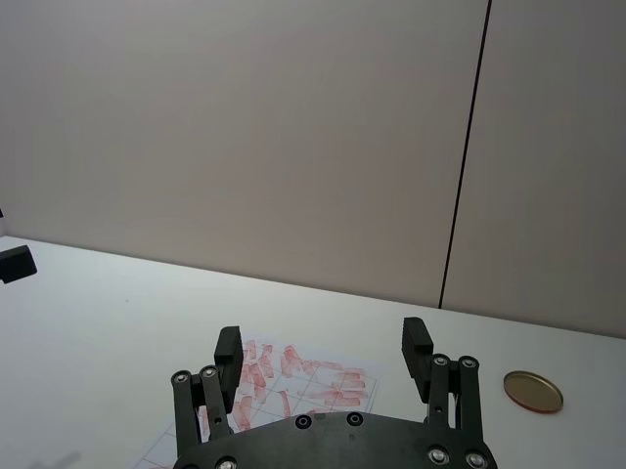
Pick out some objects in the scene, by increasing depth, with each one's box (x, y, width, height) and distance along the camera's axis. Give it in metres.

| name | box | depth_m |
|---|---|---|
| gold jar lid | [504, 370, 59, 43] | 0.468 |
| white paper sheet | [134, 338, 246, 131] | 0.482 |

